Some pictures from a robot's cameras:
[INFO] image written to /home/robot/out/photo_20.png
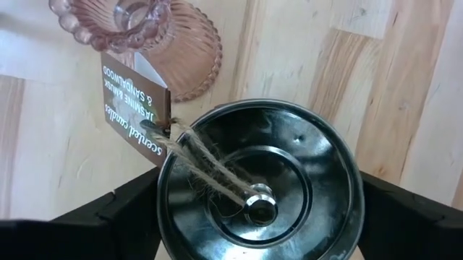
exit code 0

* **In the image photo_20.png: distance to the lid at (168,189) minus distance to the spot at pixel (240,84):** -8.1 centimetres
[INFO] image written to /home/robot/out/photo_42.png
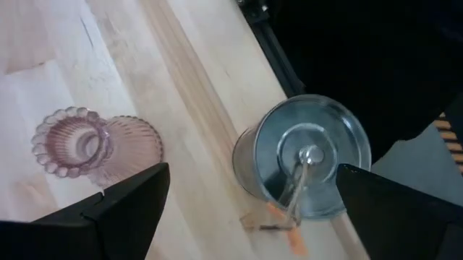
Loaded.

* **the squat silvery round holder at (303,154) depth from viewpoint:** 13.8 centimetres
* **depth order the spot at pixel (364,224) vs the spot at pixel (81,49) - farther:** the spot at pixel (81,49)
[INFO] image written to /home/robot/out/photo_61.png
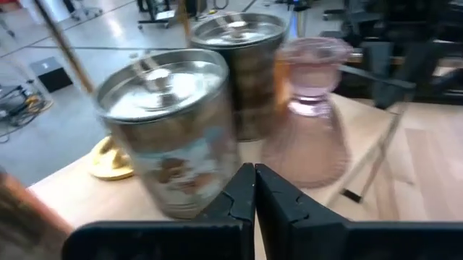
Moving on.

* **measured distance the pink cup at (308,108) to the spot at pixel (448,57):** 19.2 centimetres
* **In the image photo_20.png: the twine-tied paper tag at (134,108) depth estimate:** 9.8 centimetres
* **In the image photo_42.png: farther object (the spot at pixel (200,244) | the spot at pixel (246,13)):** the spot at pixel (246,13)
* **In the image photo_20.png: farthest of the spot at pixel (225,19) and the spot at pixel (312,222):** the spot at pixel (225,19)
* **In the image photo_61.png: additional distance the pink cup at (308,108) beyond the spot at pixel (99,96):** 2.9 centimetres
